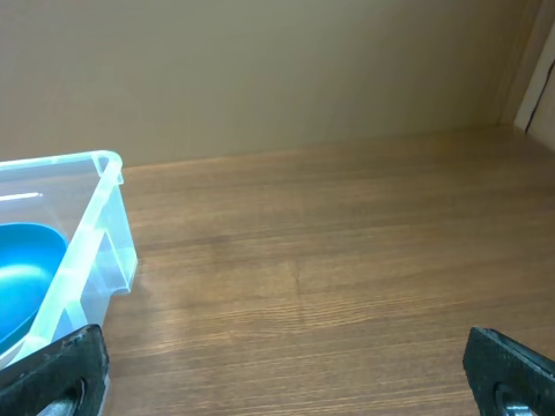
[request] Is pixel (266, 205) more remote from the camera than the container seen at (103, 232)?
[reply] Yes.
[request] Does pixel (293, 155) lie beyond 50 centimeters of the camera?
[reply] Yes.
